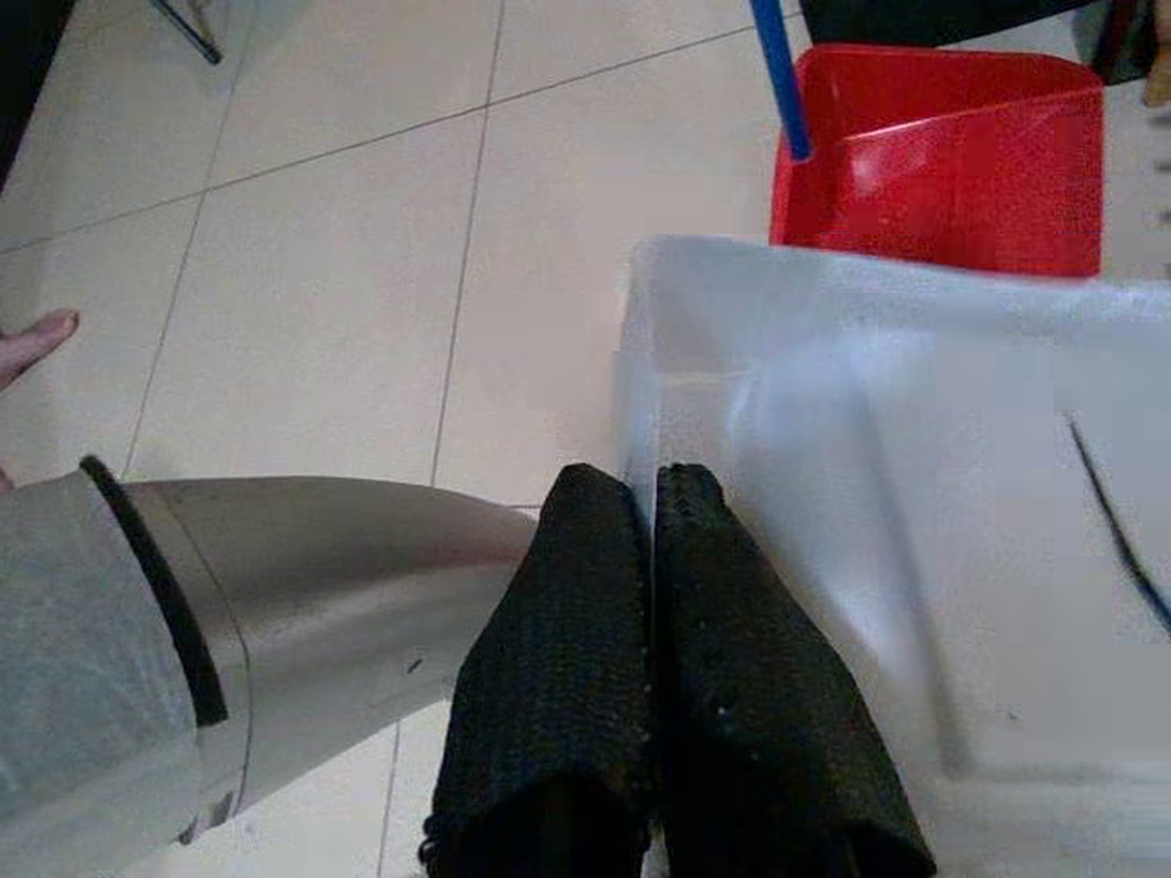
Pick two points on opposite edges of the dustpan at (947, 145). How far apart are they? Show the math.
True size ≈ 27.9 cm
Edge pixels: (782, 122), (1102, 167)
Apparent size = sqrt((1102 - 782)^2 + (167 - 122)^2) = 323 px
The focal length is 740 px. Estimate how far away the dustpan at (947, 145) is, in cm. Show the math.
Depth = focal length * true size / apparent size = 740 * 27.9 / 323 = 63.9 cm
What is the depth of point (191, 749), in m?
0.174
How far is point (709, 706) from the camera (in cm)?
6.0
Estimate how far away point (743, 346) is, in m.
0.122
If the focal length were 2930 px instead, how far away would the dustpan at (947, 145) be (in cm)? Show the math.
Depth = focal length * true size / apparent size = 2930 * 27.9 / 323 = 253.1 cm
